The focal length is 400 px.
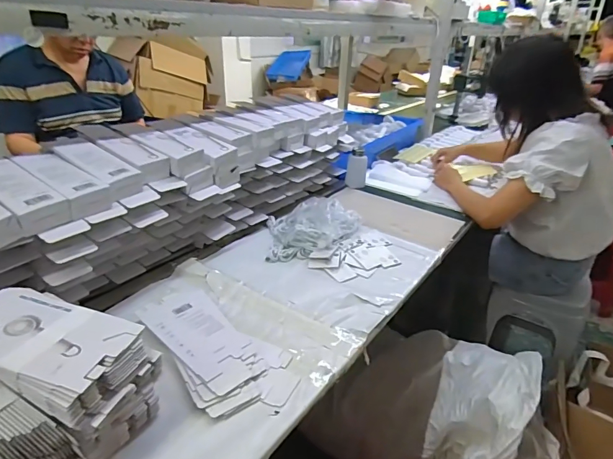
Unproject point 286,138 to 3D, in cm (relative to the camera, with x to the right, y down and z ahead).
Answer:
(-5.1, -22.9, 100.3)

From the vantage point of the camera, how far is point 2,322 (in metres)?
0.46

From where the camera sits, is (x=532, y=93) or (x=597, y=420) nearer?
(x=532, y=93)

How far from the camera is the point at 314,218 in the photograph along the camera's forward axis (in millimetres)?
907

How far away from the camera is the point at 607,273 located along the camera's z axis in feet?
5.96

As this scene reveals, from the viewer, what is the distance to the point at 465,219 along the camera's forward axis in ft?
3.71

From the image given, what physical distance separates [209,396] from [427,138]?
151.0 cm

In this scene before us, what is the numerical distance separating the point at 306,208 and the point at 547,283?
2.604 ft

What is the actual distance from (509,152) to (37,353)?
113.5 centimetres

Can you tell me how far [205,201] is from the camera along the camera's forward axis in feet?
2.66

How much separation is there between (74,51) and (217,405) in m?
1.49

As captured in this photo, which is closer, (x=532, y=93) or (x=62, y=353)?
(x=62, y=353)

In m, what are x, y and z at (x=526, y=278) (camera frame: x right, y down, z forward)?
(0.677, 0.152, 1.228)

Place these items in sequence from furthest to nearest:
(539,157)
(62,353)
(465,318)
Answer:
(465,318)
(539,157)
(62,353)

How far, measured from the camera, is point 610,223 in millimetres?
1130

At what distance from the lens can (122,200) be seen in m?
0.66

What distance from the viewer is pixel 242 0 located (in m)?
0.85

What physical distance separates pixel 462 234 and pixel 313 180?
0.43m

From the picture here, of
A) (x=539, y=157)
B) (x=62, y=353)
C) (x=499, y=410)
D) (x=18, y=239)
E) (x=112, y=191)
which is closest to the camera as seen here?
(x=62, y=353)

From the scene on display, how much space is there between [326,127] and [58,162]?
2.239 ft

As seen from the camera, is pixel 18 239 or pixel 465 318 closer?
pixel 18 239

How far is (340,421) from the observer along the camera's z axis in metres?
1.13

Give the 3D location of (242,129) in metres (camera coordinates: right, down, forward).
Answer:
(-0.142, -0.221, 0.884)
